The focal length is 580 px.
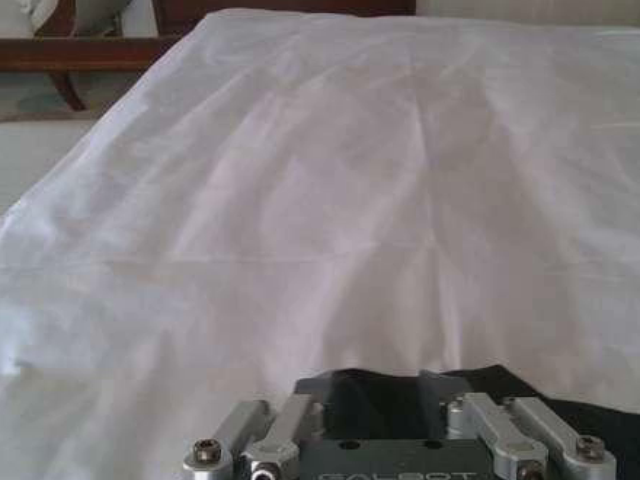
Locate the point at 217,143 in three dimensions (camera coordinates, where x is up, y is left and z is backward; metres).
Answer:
(0.105, 0.111, -0.637)

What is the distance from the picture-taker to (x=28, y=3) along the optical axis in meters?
2.370

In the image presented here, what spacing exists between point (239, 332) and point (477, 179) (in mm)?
277

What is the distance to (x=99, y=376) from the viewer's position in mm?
343

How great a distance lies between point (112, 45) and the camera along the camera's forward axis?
1168 millimetres

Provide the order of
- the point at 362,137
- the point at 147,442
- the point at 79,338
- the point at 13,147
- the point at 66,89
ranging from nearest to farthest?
the point at 147,442 → the point at 79,338 → the point at 362,137 → the point at 13,147 → the point at 66,89

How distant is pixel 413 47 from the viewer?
91.0 cm

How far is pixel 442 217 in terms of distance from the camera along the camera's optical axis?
18.26 inches

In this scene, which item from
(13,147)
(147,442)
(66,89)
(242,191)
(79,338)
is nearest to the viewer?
(147,442)

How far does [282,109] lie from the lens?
2.287 feet

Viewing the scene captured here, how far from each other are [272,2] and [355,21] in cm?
154.9

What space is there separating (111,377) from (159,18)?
248.1cm

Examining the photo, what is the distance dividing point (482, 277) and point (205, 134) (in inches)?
15.23

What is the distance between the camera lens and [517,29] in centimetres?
103.2

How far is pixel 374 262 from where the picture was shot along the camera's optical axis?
1.384ft

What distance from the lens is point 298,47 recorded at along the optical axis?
3.061ft

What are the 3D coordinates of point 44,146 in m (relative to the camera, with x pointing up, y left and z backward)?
(0.172, 0.507, -1.086)

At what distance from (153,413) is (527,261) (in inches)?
11.06

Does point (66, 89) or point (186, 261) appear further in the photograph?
point (66, 89)

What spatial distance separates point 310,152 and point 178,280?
0.221 meters

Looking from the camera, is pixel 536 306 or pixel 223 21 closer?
pixel 536 306

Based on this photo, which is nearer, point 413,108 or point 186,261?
point 186,261

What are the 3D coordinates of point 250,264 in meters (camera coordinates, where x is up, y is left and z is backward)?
(-0.018, 0.052, -0.437)
